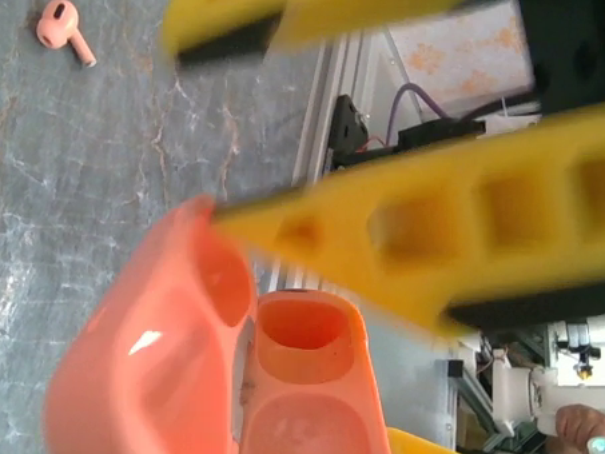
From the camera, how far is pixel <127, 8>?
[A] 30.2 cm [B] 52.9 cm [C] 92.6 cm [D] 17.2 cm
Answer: [A] 30.2 cm
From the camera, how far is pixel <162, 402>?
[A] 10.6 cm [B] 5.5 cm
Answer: [B] 5.5 cm
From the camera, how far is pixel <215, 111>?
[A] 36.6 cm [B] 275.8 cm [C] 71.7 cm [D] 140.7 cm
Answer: [A] 36.6 cm
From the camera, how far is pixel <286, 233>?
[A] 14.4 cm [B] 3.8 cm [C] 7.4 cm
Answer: [C] 7.4 cm
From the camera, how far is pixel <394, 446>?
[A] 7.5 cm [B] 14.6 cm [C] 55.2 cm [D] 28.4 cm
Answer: [A] 7.5 cm
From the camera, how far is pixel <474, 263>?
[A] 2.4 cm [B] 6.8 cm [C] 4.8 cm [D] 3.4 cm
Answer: [B] 6.8 cm
